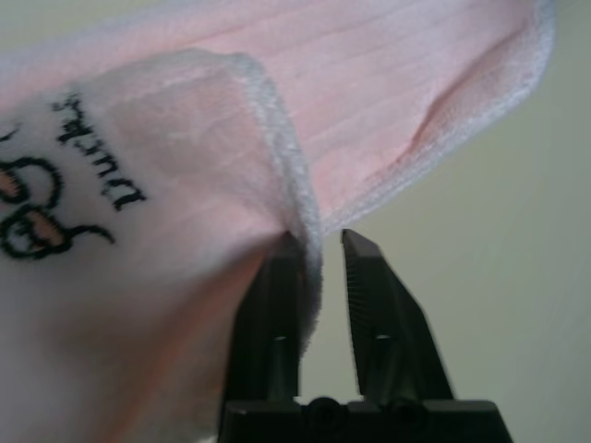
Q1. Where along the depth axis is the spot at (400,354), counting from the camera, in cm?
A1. Maybe 8.2 cm.

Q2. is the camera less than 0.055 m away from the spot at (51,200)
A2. Nope.

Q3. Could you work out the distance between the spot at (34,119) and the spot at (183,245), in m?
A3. Roughly 0.068 m.

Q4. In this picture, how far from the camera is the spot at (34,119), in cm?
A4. 12.6 cm.

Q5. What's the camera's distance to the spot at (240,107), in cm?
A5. It's roughly 14.3 cm from the lens.

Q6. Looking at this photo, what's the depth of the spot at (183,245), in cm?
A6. Estimated at 14.1 cm.

